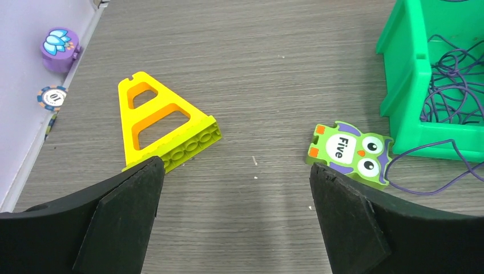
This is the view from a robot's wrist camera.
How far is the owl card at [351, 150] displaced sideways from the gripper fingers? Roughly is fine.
right 10 cm
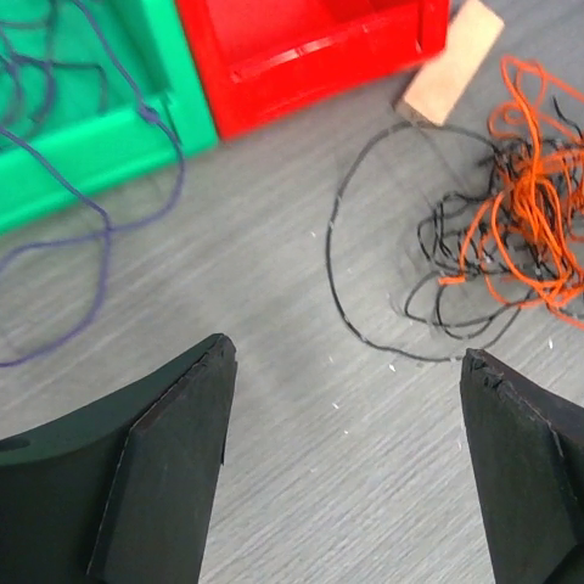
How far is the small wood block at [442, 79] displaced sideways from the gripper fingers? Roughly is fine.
right 5 cm
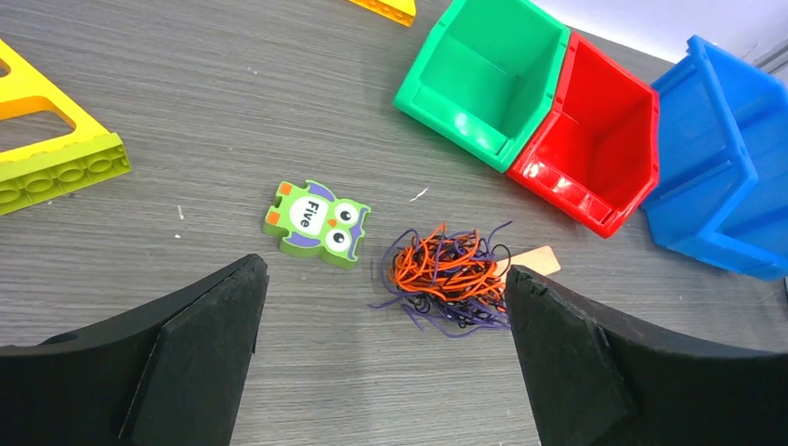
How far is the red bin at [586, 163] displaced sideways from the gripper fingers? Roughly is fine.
right 23 cm
